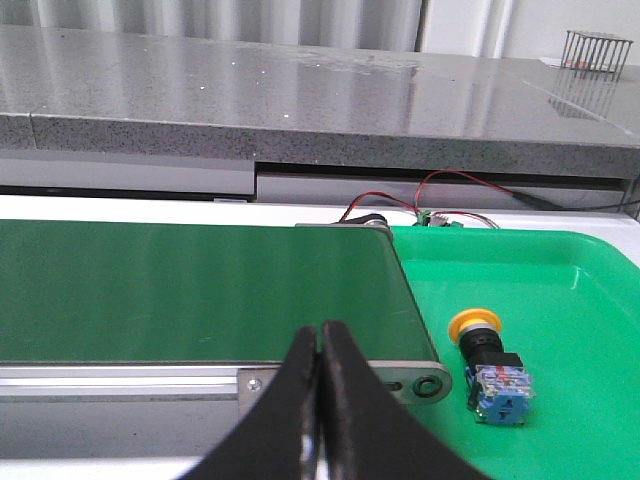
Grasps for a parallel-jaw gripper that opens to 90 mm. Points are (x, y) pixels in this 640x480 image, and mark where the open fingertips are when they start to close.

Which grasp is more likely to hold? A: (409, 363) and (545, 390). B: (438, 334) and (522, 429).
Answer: B

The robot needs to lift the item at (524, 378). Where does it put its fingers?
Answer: [[434, 377], [533, 374]]

